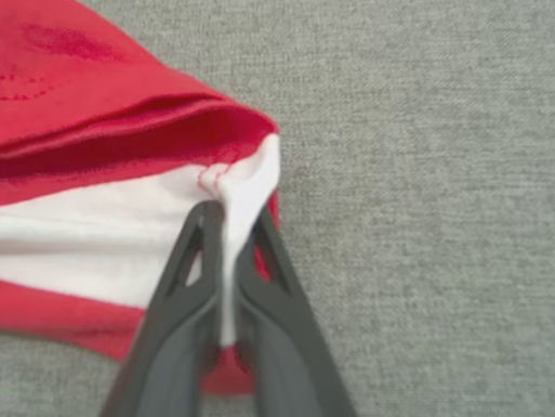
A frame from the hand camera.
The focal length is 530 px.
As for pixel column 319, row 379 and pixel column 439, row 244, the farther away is pixel column 439, row 244.
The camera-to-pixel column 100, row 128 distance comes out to 112 mm.
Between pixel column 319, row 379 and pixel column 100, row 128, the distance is 73 mm.
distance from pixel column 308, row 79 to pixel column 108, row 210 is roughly 62 mm
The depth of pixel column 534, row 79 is 139 mm.
